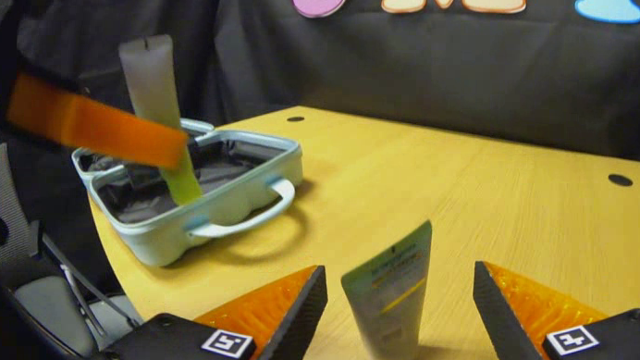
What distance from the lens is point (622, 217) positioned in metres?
0.274

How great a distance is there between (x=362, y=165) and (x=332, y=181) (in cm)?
8.4

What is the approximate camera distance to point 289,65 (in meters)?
0.930

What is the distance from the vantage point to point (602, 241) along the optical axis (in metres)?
0.255

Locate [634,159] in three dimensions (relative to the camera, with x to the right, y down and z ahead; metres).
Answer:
(0.759, -0.019, 0.410)

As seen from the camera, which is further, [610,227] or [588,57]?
[588,57]

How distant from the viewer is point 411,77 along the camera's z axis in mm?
699

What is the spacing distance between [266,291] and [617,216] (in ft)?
1.642

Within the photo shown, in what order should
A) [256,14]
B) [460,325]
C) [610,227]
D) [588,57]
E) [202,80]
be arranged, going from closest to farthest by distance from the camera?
[460,325] → [610,227] → [588,57] → [256,14] → [202,80]

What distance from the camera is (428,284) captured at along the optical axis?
11.18 inches

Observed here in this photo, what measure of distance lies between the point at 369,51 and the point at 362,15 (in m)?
0.123

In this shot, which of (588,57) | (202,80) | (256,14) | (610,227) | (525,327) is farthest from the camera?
(202,80)

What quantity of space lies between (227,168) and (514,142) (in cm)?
64.7

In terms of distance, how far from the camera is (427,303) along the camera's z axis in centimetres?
26.2

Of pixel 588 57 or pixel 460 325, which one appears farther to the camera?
pixel 588 57

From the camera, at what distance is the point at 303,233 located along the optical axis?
393 mm

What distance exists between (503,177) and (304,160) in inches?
15.29

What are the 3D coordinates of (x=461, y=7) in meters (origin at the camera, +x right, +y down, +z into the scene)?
(0.317, -0.466, 0.528)

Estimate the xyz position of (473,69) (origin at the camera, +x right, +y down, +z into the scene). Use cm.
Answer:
(36.0, -30.0, 59.1)

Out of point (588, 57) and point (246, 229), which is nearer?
point (246, 229)

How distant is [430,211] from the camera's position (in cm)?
40.2

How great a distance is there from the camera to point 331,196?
1.550 feet

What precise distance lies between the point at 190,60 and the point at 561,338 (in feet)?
4.067
